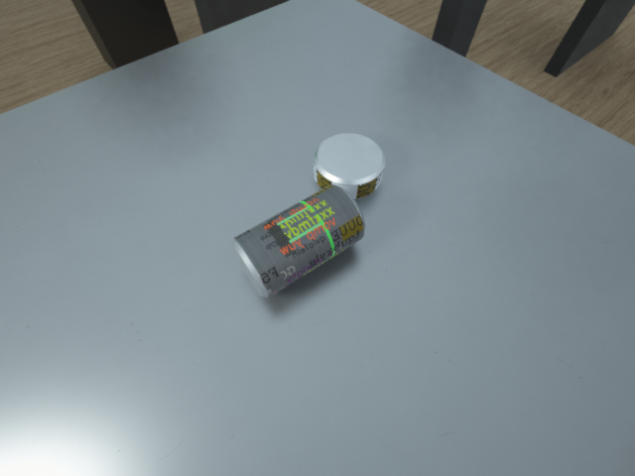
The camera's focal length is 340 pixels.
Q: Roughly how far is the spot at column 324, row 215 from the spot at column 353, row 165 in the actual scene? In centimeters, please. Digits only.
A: 10.4
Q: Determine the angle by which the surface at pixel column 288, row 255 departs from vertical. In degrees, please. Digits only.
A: 49
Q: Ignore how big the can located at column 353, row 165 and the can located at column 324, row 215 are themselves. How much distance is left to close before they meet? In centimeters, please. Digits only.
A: 1.9
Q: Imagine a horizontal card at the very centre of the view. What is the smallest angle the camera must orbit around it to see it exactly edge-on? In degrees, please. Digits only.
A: 58
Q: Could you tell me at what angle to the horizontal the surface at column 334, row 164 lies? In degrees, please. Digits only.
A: 0
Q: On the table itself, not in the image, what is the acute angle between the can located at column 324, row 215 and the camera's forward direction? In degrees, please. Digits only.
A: 55
